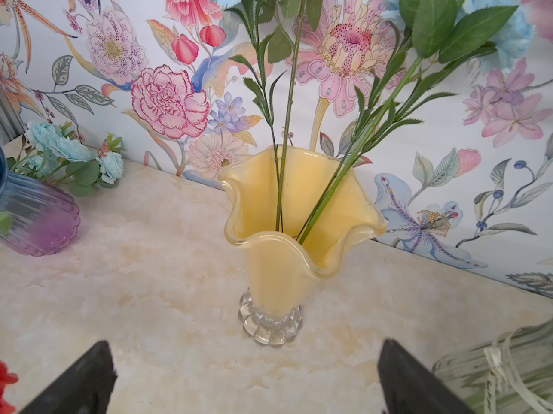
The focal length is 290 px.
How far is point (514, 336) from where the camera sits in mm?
303

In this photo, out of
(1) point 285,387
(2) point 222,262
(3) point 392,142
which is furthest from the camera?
(2) point 222,262

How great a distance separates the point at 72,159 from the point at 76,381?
51.1 cm

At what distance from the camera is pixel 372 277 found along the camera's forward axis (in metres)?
0.49

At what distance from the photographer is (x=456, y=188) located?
17.93 inches

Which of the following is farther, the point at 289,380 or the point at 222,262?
the point at 222,262

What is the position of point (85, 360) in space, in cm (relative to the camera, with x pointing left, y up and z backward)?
(5.8, -4.3, -8.2)

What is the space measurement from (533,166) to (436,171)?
106mm

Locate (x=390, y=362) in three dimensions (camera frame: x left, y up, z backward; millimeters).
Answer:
(-35, -46, -98)

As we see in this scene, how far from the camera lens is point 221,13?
1.226 feet

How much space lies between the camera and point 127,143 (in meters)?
0.57

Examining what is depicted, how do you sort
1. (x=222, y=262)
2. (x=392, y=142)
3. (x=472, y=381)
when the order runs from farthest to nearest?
1. (x=222, y=262)
2. (x=392, y=142)
3. (x=472, y=381)

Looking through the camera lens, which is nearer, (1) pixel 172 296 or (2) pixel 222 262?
(1) pixel 172 296

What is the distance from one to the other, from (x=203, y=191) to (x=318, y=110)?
273 millimetres

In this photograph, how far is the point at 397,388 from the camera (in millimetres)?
95

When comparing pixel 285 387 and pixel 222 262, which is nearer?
pixel 285 387

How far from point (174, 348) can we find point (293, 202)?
24.1 centimetres

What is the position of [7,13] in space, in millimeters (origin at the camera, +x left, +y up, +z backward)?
(485, 324, -455)

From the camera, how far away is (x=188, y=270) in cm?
44.9

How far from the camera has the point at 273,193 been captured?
0.32 m

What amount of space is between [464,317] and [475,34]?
1.271 feet

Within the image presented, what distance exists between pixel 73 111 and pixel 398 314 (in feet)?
2.29

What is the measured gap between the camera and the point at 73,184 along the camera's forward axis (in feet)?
1.56
